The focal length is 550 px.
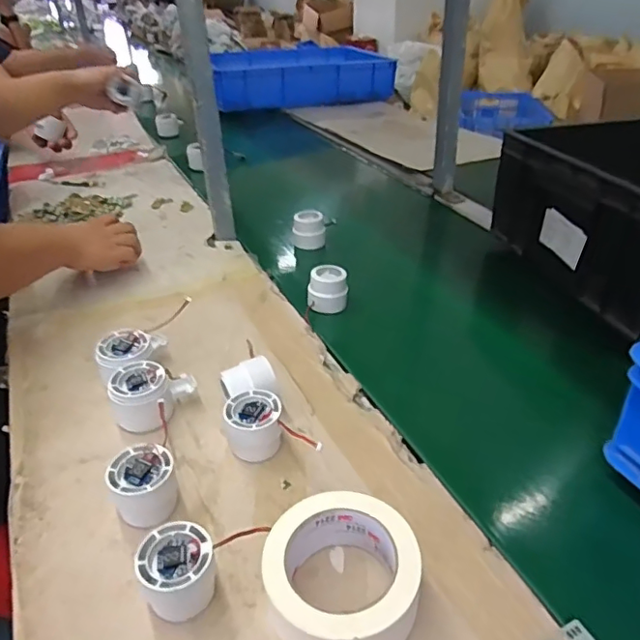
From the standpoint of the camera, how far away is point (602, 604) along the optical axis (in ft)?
1.630

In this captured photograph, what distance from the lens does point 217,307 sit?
2.381 ft

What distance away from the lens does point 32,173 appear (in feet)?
4.013

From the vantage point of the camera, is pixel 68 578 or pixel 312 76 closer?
pixel 68 578

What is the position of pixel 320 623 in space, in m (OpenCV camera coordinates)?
(0.000, 0.195, 0.351)

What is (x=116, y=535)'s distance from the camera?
0.457 metres

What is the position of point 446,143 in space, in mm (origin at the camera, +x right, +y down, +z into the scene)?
(227, -318, 986)

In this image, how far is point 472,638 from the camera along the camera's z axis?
377 mm

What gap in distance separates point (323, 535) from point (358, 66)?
4.959 ft

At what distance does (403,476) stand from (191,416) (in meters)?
0.226

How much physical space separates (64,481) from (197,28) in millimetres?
579

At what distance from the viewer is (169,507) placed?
47.1 cm

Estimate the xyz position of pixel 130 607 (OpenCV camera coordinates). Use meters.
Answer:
(-0.140, 0.212, 0.404)

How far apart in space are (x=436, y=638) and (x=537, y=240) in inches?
22.58

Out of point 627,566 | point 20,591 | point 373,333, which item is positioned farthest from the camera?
point 373,333

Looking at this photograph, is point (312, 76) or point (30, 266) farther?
point (312, 76)

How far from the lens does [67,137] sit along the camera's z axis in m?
1.208

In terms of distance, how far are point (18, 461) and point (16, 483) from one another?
0.027m

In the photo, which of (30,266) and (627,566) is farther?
(30,266)

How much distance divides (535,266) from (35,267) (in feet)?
2.192

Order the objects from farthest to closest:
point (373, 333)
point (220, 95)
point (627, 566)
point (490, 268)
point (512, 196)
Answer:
1. point (220, 95)
2. point (373, 333)
3. point (490, 268)
4. point (512, 196)
5. point (627, 566)

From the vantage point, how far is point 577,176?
0.683 meters

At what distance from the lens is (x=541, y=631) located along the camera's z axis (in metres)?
0.377
